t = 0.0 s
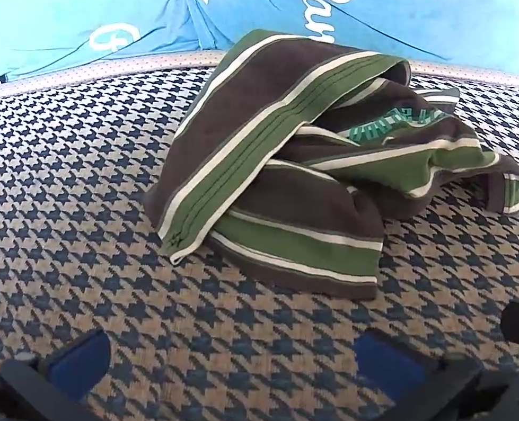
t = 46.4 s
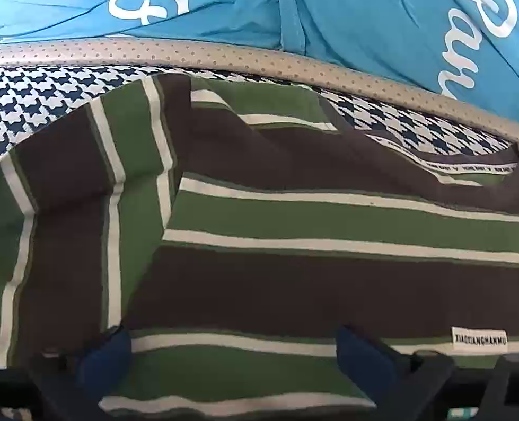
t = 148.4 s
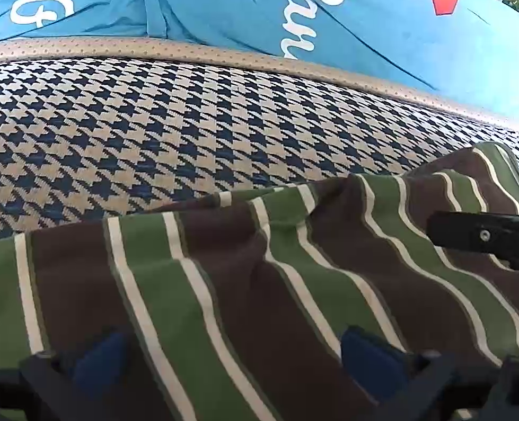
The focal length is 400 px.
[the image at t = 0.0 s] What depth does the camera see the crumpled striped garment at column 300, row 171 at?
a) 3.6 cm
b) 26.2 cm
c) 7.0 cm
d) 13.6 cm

b

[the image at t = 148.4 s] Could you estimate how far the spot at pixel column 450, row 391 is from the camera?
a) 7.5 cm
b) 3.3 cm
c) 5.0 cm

a

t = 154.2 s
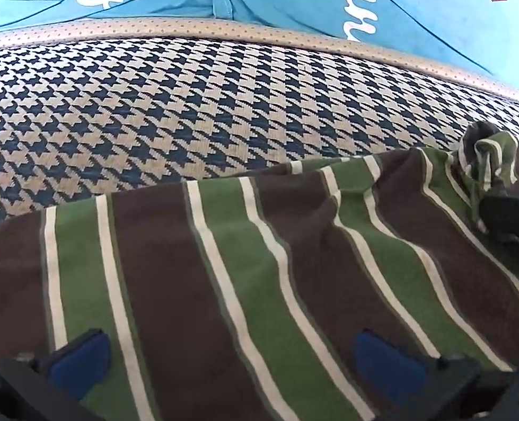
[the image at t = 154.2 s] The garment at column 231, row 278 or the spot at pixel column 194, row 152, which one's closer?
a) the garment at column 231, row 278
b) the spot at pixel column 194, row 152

a

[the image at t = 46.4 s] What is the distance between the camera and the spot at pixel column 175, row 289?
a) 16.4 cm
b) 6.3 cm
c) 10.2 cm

a

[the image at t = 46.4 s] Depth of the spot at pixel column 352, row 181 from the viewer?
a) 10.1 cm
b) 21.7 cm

b

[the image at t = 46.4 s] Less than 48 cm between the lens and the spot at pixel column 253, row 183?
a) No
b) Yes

b

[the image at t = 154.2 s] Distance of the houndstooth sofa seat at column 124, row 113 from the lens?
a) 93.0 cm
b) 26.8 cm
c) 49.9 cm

b

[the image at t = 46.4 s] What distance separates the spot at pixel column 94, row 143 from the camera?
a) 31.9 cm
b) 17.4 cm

b

